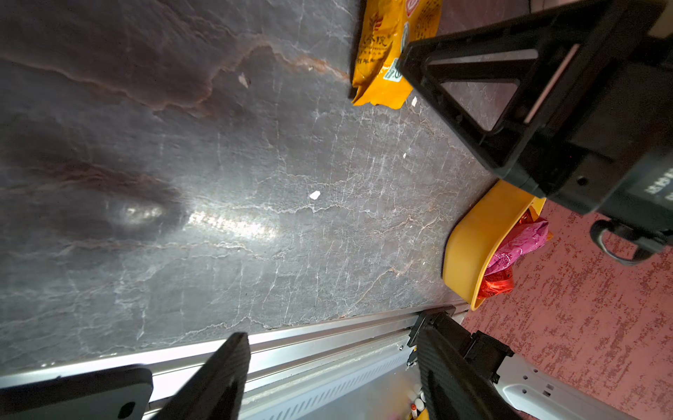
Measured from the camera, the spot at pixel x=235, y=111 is 11.7 cm away.
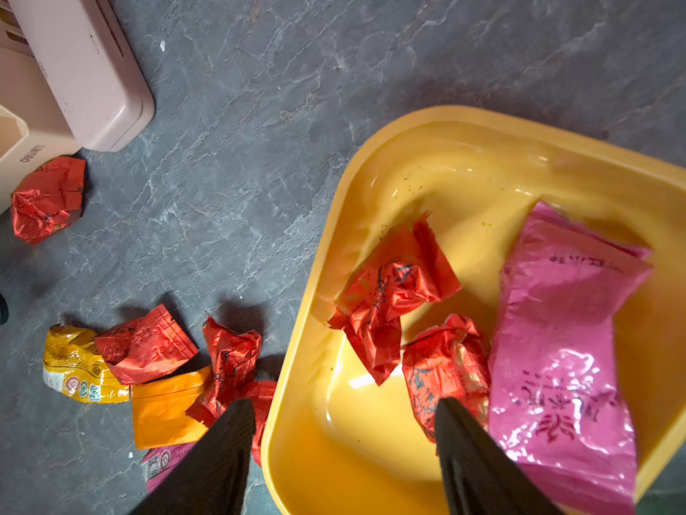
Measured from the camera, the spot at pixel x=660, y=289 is 13.5 cm away.
